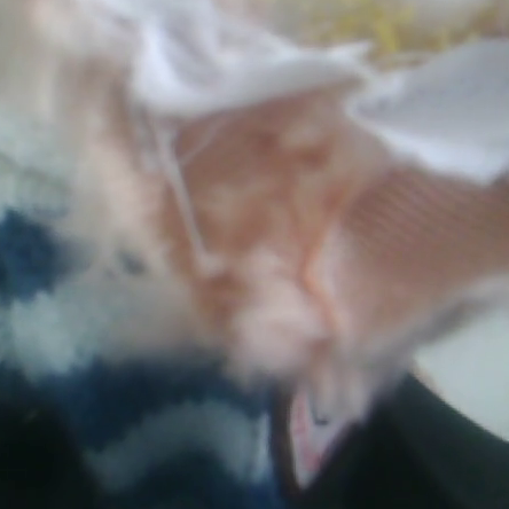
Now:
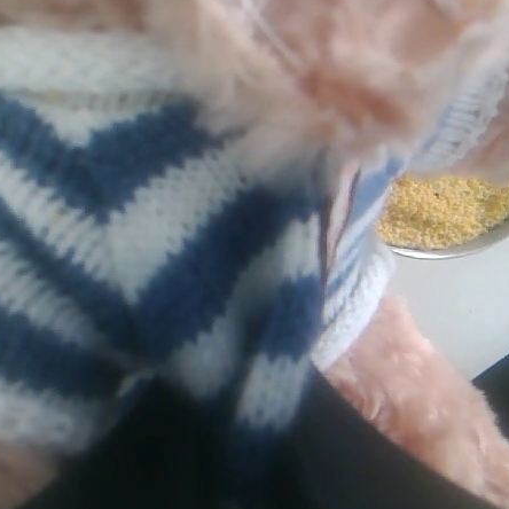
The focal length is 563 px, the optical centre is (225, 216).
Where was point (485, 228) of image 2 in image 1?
out of view
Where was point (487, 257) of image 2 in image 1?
out of view
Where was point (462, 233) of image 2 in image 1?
out of view
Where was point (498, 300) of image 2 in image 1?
out of view
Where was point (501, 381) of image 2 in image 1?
out of view
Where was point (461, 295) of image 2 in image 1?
out of view
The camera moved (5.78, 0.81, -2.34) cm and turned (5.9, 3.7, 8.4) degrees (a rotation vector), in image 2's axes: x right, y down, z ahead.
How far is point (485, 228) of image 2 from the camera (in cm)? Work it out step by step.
In image 1: out of view, so can't triangulate
Estimated depth ≈ 23.6 cm
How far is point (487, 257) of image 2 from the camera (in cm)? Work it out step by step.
In image 1: out of view, so can't triangulate
Estimated depth ≈ 32.4 cm
